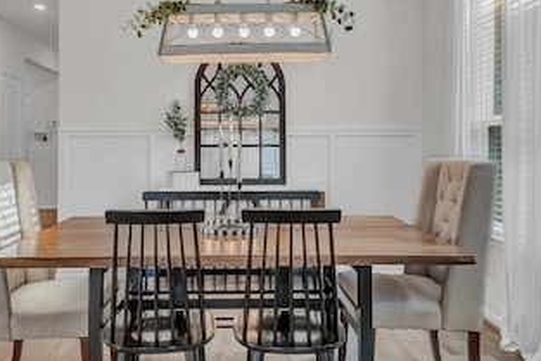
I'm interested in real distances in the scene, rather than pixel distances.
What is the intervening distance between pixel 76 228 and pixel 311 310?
117cm

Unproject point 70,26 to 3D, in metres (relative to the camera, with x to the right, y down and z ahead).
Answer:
(-1.68, -1.29, 4.93)

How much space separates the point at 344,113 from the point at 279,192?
0.90m

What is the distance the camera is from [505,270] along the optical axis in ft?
11.1

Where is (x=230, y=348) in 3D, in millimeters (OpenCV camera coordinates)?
(-232, 963, 3499)

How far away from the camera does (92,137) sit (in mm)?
4993

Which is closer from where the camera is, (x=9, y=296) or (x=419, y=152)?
(x=9, y=296)

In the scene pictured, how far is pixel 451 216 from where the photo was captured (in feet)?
9.06

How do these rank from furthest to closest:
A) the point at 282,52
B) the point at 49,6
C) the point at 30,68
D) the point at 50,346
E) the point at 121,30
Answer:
the point at 30,68 → the point at 49,6 → the point at 121,30 → the point at 50,346 → the point at 282,52

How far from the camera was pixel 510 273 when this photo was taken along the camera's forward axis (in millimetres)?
3361

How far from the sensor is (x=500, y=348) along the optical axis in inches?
137

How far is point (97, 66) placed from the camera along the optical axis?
4.97 meters

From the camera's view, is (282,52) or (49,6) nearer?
(282,52)

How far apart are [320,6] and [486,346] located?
2.19 metres

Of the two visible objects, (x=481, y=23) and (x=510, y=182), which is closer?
(x=510, y=182)

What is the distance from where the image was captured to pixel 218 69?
496 centimetres

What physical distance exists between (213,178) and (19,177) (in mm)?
2230

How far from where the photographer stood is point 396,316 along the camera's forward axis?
2.54 m

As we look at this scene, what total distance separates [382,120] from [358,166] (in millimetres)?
449

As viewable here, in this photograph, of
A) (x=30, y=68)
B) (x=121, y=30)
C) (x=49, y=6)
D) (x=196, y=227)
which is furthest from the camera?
(x=30, y=68)

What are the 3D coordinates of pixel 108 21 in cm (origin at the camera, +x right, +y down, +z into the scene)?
(-136, -133, 496)

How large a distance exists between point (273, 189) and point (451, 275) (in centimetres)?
265

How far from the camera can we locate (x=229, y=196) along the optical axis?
15.5ft
